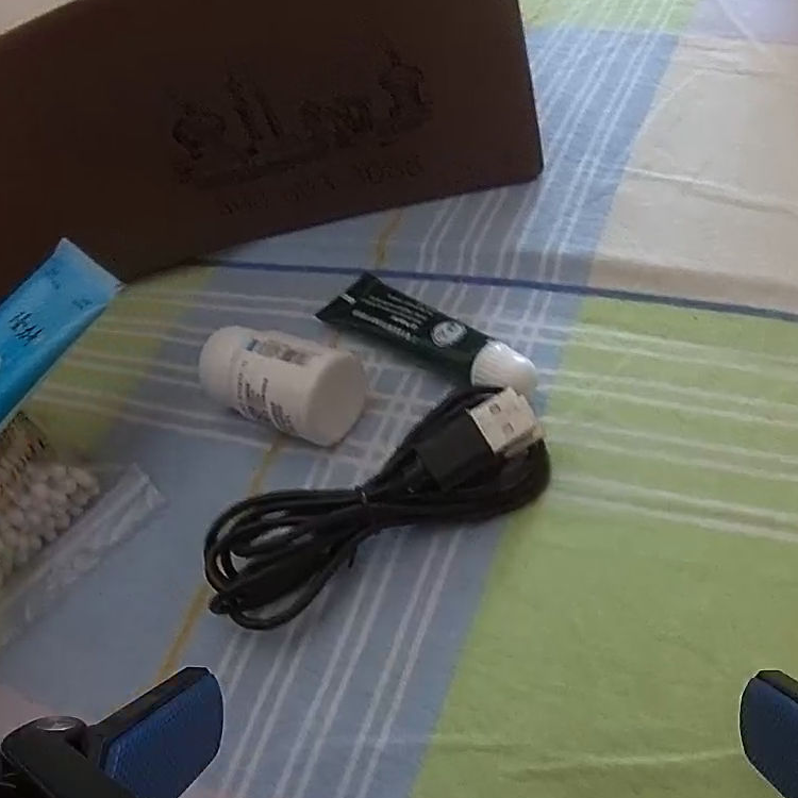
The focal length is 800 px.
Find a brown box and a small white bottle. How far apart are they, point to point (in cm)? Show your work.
Brown box: at (327, 64), depth ≈ 22.7 cm
Small white bottle: at (298, 386), depth ≈ 21.5 cm
Gap across the image ≈ 10.8 cm
Depth gap = 22.7 - 21.5 = 1.2 cm
Straight-line distance = √(gap across the image² + depth gap²) = √(10.8² + 1.2²) = 10.9 cm
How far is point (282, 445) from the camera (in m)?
0.237
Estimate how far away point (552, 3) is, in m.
0.356
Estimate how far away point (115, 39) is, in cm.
20.3
